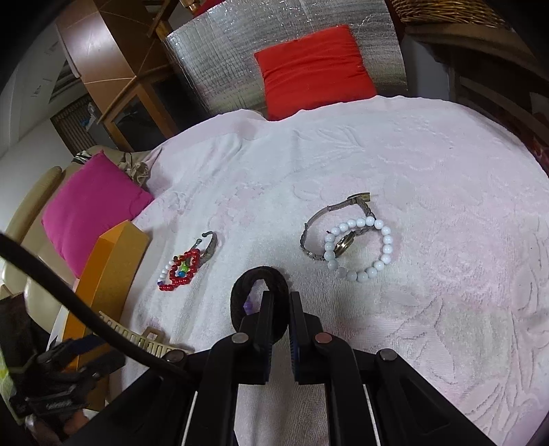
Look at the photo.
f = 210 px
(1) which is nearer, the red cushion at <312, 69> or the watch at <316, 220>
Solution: The watch.
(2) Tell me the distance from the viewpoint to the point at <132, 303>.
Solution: Approx. 27.5 centimeters.
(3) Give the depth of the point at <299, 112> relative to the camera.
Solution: Approx. 55.7 centimeters.
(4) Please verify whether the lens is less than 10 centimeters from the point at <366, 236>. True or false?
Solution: False.
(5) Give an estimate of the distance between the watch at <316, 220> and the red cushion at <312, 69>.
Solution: Approx. 66.4 centimeters.
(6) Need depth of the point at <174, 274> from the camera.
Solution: Approx. 26.8 centimeters.
